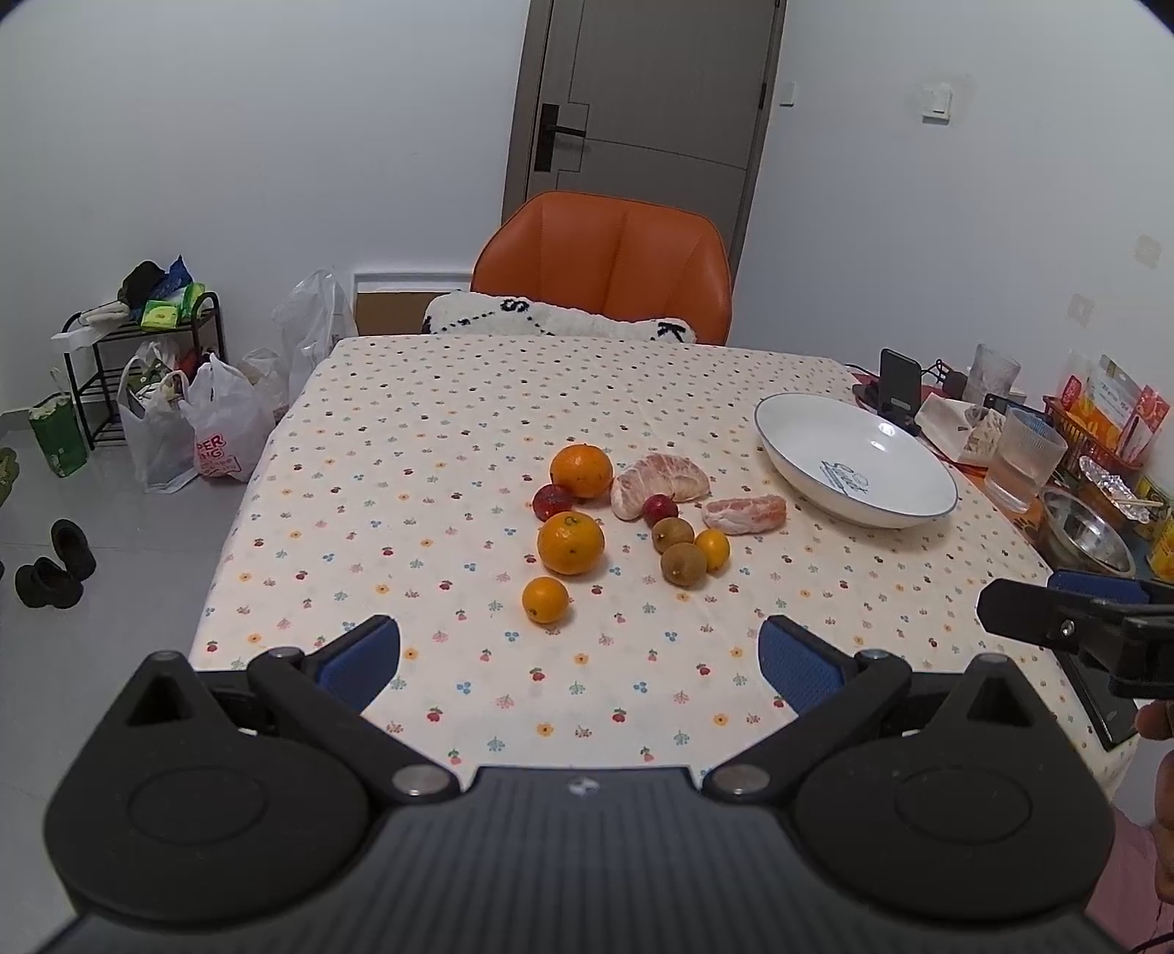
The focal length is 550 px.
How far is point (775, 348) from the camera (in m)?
1.704
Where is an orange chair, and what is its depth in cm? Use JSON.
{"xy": [602, 265], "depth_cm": 96.8}
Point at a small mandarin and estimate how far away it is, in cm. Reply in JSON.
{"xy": [545, 599], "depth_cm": 28.5}
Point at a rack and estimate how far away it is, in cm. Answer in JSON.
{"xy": [205, 321], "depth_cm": 141.8}
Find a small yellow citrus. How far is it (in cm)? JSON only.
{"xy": [712, 549], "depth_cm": 34.1}
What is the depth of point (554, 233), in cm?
94.2
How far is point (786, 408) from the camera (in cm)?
50.5
